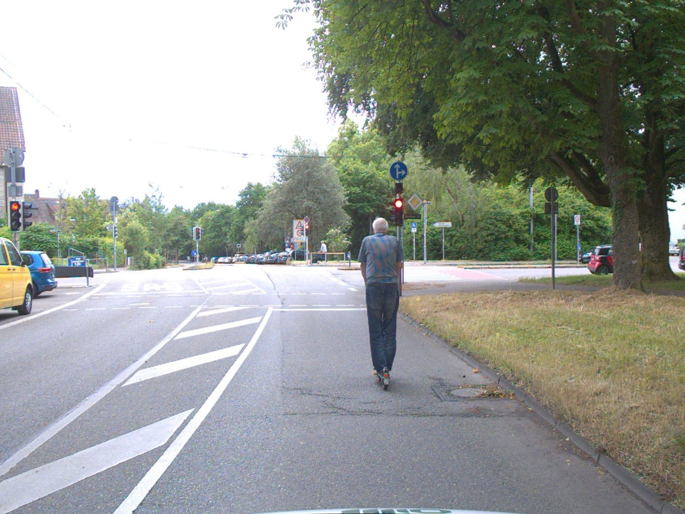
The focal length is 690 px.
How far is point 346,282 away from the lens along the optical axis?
31.7 meters

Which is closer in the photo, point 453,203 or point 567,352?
point 567,352

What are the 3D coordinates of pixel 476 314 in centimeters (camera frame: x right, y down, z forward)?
(254, 104, 1302)

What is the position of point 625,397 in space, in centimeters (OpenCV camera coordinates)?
(251, 119, 607)

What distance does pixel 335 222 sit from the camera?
62824mm

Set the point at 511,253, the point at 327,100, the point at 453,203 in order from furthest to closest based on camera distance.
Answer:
the point at 453,203 > the point at 511,253 > the point at 327,100

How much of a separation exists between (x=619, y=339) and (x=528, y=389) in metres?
2.26

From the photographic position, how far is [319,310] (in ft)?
60.0

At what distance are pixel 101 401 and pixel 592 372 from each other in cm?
511

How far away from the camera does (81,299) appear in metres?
23.8

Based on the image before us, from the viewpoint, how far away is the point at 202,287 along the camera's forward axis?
28485 mm

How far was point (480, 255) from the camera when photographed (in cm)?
5360

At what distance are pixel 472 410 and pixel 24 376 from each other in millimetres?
5789

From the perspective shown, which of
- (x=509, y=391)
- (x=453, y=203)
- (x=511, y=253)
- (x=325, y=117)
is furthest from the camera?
(x=453, y=203)

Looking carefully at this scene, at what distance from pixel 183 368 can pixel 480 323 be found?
16.7 ft

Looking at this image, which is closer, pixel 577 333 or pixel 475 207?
pixel 577 333

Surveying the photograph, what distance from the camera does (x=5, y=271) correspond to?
16.4 meters

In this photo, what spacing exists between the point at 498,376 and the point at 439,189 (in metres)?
52.8

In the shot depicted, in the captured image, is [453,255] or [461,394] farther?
[453,255]

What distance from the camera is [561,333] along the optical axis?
32.1ft

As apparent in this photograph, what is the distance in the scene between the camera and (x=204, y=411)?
22.3 feet

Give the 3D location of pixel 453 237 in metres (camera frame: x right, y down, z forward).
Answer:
(8.85, -1.49, 54.76)

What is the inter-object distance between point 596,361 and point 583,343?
133 cm
